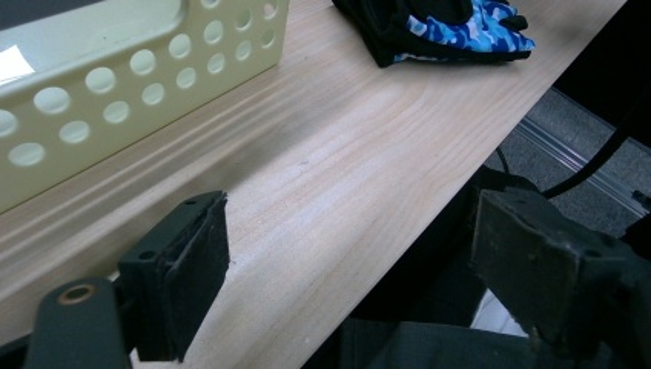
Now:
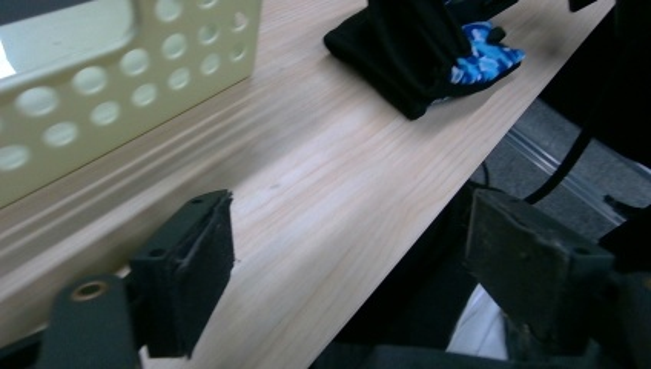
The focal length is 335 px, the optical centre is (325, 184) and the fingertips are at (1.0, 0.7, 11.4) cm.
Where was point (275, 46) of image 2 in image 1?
[301, 36]
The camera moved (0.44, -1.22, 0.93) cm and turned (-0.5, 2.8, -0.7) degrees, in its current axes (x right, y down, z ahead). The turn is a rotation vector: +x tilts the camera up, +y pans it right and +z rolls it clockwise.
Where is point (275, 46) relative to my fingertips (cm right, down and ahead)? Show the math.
In image 1: (301, 36)
Lens distortion: small
With the camera's turn undone = (301, 36) rotated by (0.5, -2.8, 0.7) degrees = (286, 31)
Disparity in y = 31 - 46 = -15 px
Pixels from centre = 31 - 184 = -153 px
Depth = (focal length · move down - pixels from centre · move ahead) / disparity = (335 · (-1.22) - (-153) · 0.93) / (-15) = (-408.7 - (-142.29)) / (-15) = -266.41 / (-15) = 17.8 cm
Right of the camera = (x - centre x) · depth / focal length = (275 - 325) · 17.8 / 335 = -2.7 cm
Down from the camera = (y - centre y) · depth / focal length = (46 - 184) · 17.8 / 335 = -7.3 cm
Offset = (right, down, depth) - fingertips = (-2.7, -7.3, 17.8) - (1.0, 0.7, 11.4) = (-3.7, -8.0, 6.4) cm
Between the fingers? no
